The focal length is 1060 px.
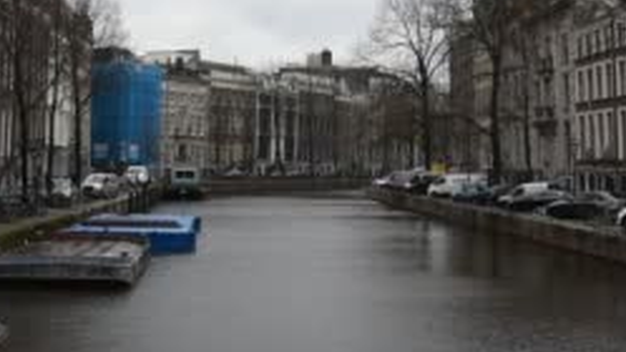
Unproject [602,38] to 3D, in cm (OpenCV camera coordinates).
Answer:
(2082, -995, 7782)

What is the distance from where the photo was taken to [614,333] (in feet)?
73.3

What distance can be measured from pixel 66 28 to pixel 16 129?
2078 cm

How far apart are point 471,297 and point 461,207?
1424 inches

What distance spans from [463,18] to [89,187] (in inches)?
1077

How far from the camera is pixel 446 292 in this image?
2904cm

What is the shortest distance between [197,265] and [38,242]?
546cm

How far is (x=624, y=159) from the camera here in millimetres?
71983

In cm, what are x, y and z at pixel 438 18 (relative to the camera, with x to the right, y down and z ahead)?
(863, -1088, 7362)

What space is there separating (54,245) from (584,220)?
26.9 m

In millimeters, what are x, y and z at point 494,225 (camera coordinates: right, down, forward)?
(9214, 2470, 55293)

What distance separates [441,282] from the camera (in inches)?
1246

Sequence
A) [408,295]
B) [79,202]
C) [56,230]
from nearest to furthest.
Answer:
[408,295], [56,230], [79,202]

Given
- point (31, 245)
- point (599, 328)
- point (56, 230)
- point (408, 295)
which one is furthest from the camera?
point (56, 230)

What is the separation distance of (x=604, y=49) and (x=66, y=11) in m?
41.2

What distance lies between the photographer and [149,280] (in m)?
31.4

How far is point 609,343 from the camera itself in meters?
21.1

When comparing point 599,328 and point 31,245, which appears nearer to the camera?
point 599,328

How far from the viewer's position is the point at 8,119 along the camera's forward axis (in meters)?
77.9

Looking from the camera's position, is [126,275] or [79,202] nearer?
[126,275]

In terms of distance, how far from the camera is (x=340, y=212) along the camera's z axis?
76969 millimetres

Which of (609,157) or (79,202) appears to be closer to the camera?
(79,202)

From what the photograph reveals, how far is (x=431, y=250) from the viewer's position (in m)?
44.0
